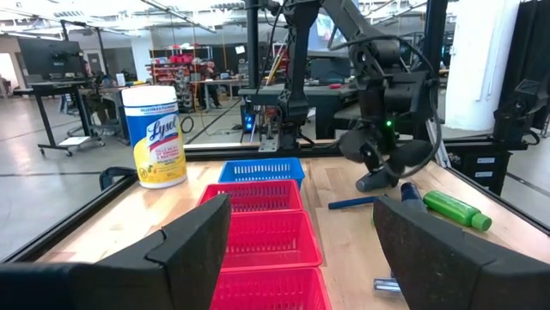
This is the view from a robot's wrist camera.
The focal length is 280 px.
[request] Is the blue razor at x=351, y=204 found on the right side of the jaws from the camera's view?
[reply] yes
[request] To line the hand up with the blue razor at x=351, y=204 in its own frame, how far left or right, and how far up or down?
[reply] Move 9.8 centimetres to the right and 14.9 centimetres down.
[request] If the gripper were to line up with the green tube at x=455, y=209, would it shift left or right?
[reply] Confirmed: right.
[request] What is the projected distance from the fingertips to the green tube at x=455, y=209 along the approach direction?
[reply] 24.4 centimetres in the pointing direction.
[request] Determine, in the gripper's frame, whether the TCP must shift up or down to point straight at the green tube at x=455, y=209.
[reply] The gripper should go down.
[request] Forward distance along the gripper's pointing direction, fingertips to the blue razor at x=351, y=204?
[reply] 26.6 centimetres ahead.
